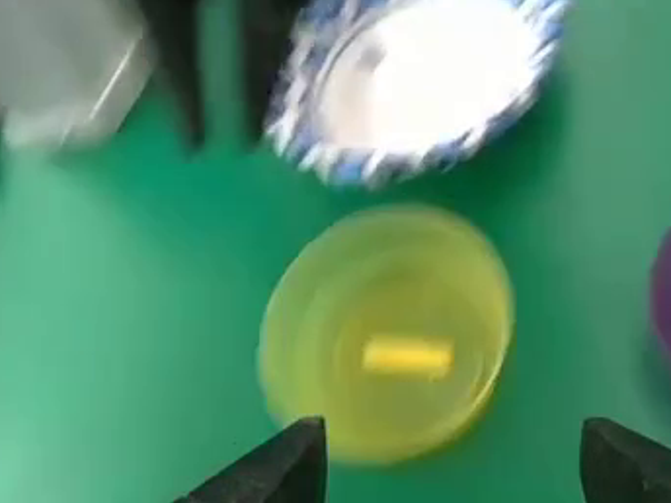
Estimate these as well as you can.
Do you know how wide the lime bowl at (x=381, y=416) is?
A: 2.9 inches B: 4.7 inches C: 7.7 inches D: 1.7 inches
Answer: B
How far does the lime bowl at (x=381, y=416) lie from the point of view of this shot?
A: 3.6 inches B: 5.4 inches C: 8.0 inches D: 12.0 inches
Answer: D
